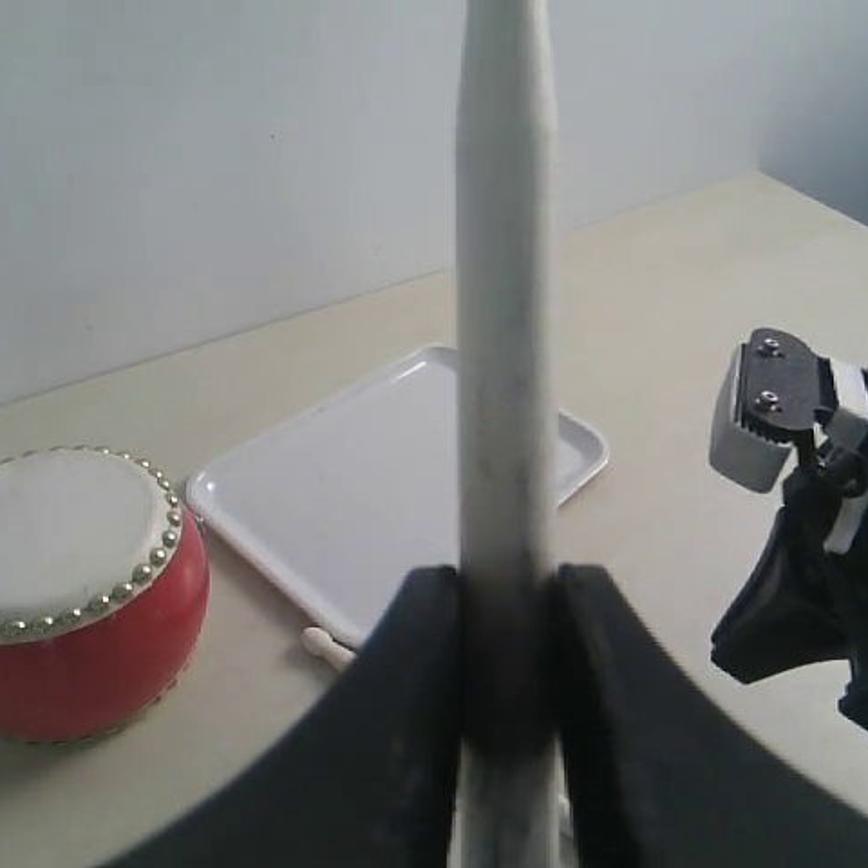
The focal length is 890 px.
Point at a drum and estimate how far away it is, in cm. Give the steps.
Pixel: (64, 561)
Edge pixels: (65, 449), (65, 738)
Span in pixels = 738 - 449 = 289 px
Actual span ~ 14.4 cm
Depth = focal length * actual span / span in pixels = 890 * 14.4 / 289 = 44.3 cm
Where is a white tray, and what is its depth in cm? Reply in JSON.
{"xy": [339, 501], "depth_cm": 60.5}
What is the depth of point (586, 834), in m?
0.090
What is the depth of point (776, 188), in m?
1.064
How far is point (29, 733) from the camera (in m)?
0.435
